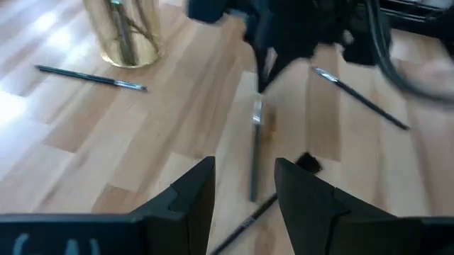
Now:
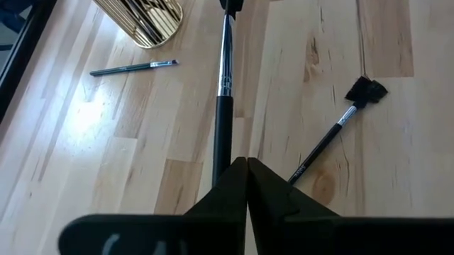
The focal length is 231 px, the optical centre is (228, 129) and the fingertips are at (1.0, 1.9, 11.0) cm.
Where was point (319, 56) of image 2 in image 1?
[277, 126]
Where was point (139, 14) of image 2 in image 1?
[122, 32]
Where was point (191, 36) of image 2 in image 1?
[167, 72]
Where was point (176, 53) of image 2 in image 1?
[147, 81]
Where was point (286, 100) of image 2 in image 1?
[245, 154]
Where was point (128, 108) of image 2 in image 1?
[74, 116]
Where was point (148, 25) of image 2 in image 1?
[127, 45]
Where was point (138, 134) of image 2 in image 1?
[78, 149]
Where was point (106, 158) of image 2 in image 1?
[22, 166]
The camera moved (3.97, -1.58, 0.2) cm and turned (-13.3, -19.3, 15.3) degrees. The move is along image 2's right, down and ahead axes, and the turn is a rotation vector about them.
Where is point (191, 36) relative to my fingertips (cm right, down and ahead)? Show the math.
Same point in image 1: (167, 72)
Lens distortion: small
With the camera's turn undone = (167, 72) rotated by (13.3, 19.3, -15.3) degrees = (223, 24)
Parallax in x = 223 − 191 = 32 px
Pixels from centre = 223 − 228 = -5 px
Depth = (focal length × move right − pixels from centre × move ahead) / parallax = (231 × 3.97 − (-5) × 0.2) / 32 = (917.07 − (-1)) / 32 = 918.07 / 32 = 28.7 cm
Right of the camera = (x − centre x) × depth / focal length = (191 − 228) × 28.7 / 231 = -4.6 cm
Down from the camera = (y − centre y) × depth / focal length = (36 − 129) × 28.7 / 231 = -11.6 cm
Offset = (right, down, depth) − fingertips = (-4.6, -11.6, 28.7) − (1.0, 1.9, 11.0) = (-5.6, -13.5, 17.7) cm
Between the fingers? no
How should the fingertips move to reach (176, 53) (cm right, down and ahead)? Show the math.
Same point in image 1: (147, 81)
Lens distortion: small
With the camera's turn undone = (147, 81) rotated by (13.3, 19.3, -15.3) degrees = (208, 40)
Parallax in x = 208 − 176 = 32 px
Pixels from centre = 208 − 228 = -20 px
Depth = (focal length × move right − pixels from centre × move ahead) / parallax = (231 × 3.97 − (-20) × 0.2) / 32 = (917.07 − (-4)) / 32 = 921.07 / 32 = 28.8 cm
Right of the camera = (x − centre x) × depth / focal length = (176 − 228) × 28.8 / 231 = -6.5 cm
Down from the camera = (y − centre y) × depth / focal length = (53 − 129) × 28.8 / 231 = -9.5 cm
Offset = (right, down, depth) − fingertips = (-6.5, -9.5, 28.8) − (1.0, 1.9, 11.0) = (-7.5, -11.4, 17.8) cm
Between the fingers? no
